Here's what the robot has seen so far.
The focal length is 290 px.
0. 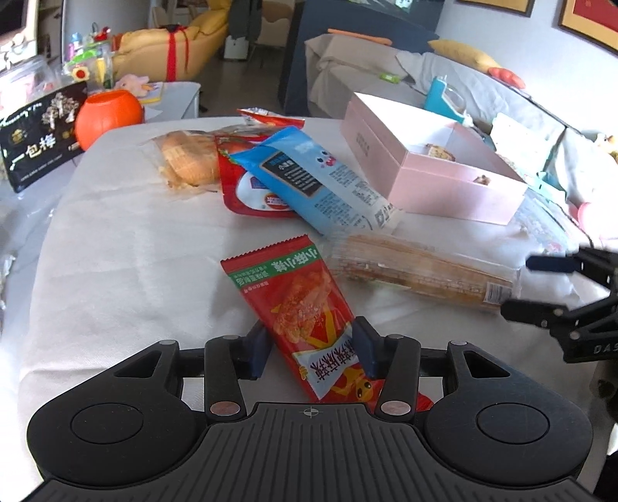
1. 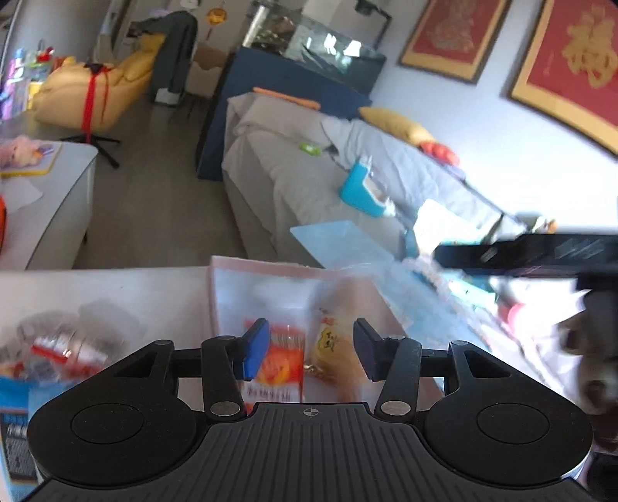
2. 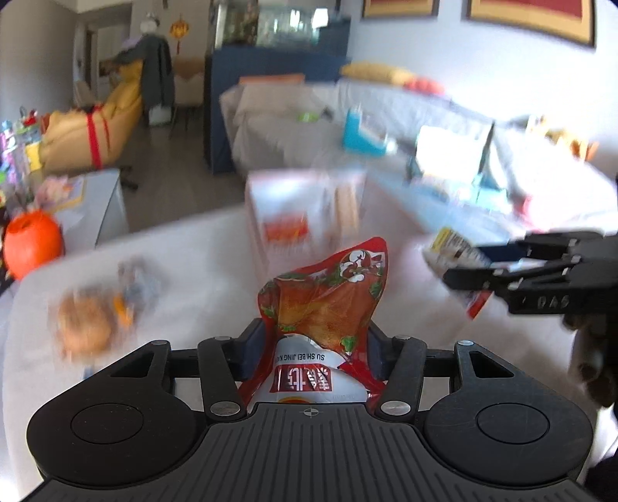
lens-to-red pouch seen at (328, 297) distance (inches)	5.8
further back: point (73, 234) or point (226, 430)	point (73, 234)
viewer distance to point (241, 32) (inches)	58.0
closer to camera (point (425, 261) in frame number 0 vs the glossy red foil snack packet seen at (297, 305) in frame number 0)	glossy red foil snack packet seen at (297, 305) in frame number 0
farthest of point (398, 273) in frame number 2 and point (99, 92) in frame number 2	point (99, 92) in frame number 2
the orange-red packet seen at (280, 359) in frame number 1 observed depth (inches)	9.2
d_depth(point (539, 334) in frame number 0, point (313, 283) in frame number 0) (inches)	2.0
